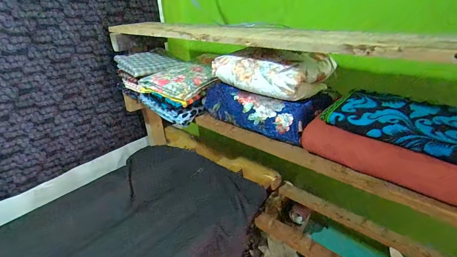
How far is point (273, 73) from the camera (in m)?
0.622
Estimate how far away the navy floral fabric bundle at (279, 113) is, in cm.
66.8
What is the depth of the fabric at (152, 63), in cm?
89.6
